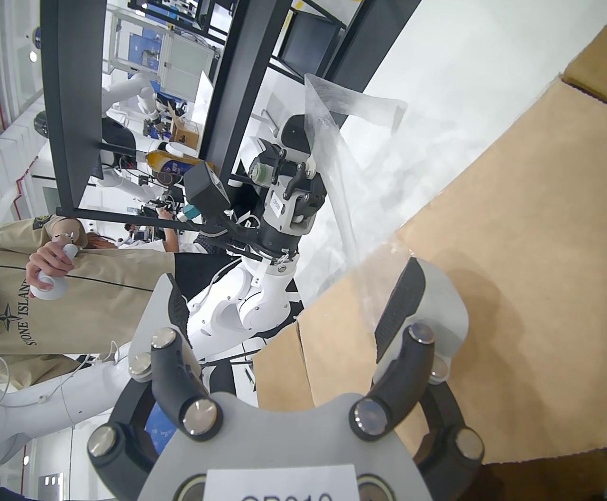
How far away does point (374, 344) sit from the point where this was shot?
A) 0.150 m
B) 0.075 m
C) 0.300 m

A

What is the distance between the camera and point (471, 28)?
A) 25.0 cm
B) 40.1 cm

A

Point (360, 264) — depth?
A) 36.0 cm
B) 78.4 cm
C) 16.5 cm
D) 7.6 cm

C

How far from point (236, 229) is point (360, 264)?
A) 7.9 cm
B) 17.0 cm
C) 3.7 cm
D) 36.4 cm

B

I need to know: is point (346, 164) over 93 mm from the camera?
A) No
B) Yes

B

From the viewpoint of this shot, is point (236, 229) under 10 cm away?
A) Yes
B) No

B

